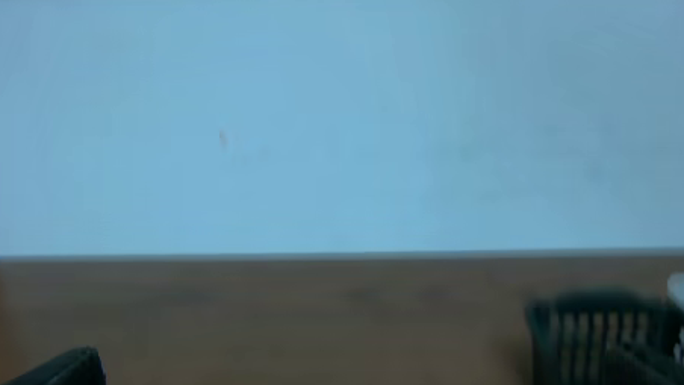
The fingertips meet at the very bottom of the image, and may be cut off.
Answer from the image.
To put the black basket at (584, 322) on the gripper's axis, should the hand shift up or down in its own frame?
down
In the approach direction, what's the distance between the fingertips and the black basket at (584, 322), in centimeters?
roughly 24.7cm
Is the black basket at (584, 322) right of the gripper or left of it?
right
